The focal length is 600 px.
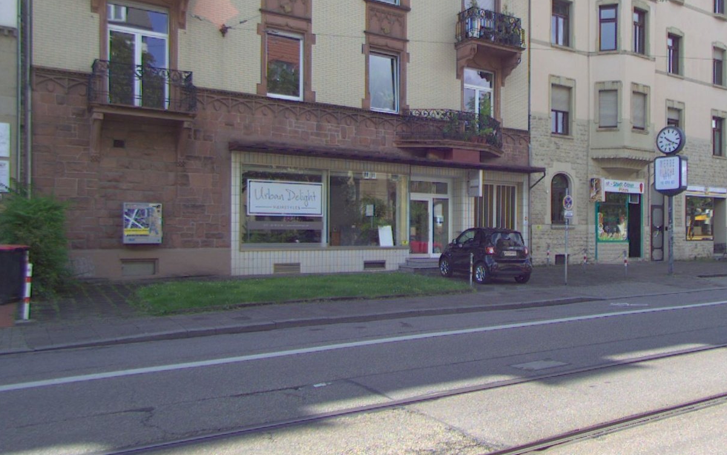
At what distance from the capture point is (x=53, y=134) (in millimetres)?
15329

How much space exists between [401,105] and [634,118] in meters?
11.2

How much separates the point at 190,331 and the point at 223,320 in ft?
1.82

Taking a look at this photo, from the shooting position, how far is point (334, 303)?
38.8ft

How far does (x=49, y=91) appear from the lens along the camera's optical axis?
15312mm

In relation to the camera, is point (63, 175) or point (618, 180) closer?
point (63, 175)

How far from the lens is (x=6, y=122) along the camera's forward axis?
14.7 meters

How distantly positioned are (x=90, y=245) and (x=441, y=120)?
11.5m

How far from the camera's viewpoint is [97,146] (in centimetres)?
1579

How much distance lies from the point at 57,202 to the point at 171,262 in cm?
359

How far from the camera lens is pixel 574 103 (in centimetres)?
2405

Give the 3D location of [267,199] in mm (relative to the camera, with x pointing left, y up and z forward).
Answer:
(2778, 800, 17867)

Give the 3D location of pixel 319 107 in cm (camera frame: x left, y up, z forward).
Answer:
(132, 358, 1867)

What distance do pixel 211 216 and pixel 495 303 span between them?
27.8 feet

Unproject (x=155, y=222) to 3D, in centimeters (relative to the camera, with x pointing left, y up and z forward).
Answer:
(536, 12, 1612)

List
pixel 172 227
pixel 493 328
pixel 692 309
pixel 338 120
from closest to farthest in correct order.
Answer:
1. pixel 493 328
2. pixel 692 309
3. pixel 172 227
4. pixel 338 120

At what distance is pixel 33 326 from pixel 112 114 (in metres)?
7.85

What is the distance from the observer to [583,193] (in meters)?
24.2

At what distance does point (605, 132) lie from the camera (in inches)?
947

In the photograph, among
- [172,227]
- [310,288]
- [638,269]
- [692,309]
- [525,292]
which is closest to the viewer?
[692,309]

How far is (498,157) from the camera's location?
2213 cm

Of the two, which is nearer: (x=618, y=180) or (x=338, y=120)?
(x=338, y=120)

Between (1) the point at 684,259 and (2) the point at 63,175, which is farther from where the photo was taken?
(1) the point at 684,259
